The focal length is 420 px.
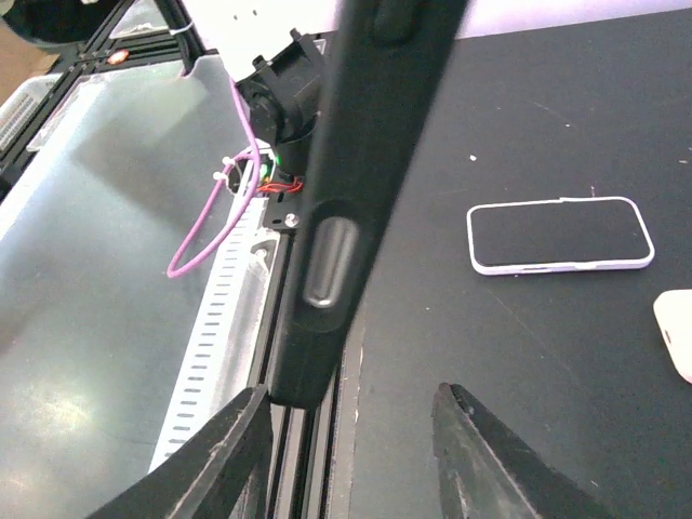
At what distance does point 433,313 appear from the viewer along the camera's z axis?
0.380 m

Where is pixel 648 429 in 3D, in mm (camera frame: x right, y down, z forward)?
(217, 120, 297)

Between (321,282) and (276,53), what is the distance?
376 millimetres

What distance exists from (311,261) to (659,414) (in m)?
0.350

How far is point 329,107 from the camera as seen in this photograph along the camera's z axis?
49 mm

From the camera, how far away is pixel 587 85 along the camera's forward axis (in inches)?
19.78

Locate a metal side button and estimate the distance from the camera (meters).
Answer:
(330, 261), 0.062 meters

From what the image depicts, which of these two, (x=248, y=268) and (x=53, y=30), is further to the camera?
(x=53, y=30)

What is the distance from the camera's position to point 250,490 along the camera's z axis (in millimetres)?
80

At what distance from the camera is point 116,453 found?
367 millimetres

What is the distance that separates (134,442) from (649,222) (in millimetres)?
506

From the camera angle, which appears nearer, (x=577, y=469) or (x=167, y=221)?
(x=577, y=469)

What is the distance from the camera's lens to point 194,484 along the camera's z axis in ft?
0.183

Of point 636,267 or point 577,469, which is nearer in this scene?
point 577,469

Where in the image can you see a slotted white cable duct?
[217, 346]

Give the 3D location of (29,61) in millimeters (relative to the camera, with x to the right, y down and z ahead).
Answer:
(-1054, -675, 1414)

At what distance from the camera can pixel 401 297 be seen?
39.5 cm

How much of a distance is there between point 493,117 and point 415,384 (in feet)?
1.111

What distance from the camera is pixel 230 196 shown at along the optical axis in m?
0.520
